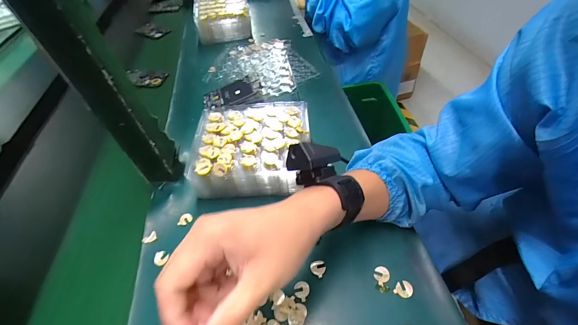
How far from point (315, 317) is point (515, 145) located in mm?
271

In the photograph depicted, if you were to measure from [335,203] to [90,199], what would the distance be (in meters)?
0.409

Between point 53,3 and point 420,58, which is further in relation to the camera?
point 420,58

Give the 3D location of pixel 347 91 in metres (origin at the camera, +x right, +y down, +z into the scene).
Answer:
(0.173, -0.208, 0.811)

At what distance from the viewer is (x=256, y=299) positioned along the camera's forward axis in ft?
0.661

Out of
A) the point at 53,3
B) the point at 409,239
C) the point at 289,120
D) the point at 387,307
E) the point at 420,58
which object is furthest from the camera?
the point at 420,58

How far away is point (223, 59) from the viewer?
662 mm

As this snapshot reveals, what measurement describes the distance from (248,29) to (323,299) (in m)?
0.683

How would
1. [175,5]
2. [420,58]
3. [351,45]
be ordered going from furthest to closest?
[420,58], [175,5], [351,45]

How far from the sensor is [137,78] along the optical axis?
2.236 feet

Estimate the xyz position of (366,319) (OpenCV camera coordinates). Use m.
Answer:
(0.083, 0.169, 0.297)

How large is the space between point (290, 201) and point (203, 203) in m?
0.203

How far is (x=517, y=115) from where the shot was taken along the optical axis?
0.862ft

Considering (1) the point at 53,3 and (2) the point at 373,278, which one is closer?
(1) the point at 53,3

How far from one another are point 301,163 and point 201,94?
1.311 feet

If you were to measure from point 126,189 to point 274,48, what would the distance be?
1.412 feet

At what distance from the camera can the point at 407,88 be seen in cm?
160.6

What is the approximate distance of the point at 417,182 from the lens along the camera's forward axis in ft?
1.043

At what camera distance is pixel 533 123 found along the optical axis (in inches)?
9.98

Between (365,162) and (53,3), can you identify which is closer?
(53,3)

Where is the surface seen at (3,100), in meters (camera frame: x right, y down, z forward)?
(-0.753, -0.164, 0.728)

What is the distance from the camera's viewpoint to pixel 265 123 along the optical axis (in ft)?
1.410

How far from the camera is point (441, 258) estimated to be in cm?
49.9
